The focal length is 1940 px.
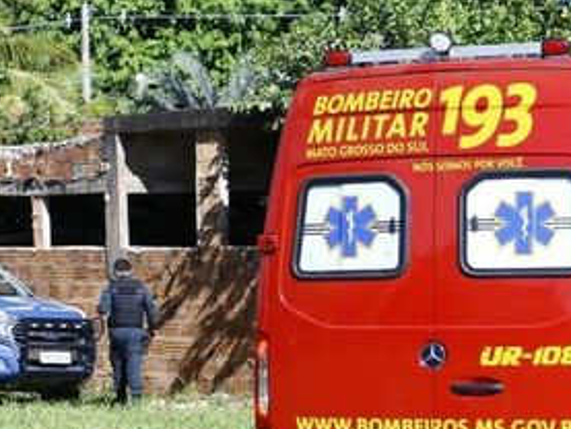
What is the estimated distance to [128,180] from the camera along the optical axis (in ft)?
78.0

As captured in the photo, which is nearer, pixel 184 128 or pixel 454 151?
pixel 454 151

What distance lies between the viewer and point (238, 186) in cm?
2325

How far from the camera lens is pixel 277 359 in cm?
973

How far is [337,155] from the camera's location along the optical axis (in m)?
9.69

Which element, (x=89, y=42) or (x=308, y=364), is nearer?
(x=308, y=364)

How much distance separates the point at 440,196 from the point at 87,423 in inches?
366

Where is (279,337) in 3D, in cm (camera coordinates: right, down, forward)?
(-3, 62, 973)

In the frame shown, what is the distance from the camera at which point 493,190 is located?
30.6 feet

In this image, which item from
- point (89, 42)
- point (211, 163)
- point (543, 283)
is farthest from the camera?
point (89, 42)

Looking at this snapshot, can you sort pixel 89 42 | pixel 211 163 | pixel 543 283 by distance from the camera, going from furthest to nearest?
1. pixel 89 42
2. pixel 211 163
3. pixel 543 283

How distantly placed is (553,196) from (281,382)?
167 cm

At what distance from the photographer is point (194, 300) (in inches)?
898

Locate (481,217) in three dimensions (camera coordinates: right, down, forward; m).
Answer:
(0.94, 0.02, 9.32)

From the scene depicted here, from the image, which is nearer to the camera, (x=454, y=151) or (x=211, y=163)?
(x=454, y=151)

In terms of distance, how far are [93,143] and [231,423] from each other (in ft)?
23.3

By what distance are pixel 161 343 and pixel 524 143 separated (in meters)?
14.2

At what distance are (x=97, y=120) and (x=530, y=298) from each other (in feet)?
65.9

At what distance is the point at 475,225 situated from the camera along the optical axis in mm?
9322

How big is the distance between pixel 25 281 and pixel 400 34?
620 centimetres

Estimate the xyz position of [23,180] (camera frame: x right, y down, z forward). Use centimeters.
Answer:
(-341, -44, 2527)

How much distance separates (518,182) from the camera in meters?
9.25

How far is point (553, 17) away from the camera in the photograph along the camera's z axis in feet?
71.7
